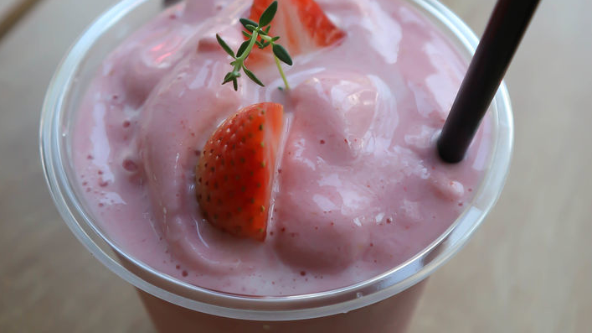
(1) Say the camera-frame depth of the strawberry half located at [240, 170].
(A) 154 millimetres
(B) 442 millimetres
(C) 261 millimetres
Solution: C
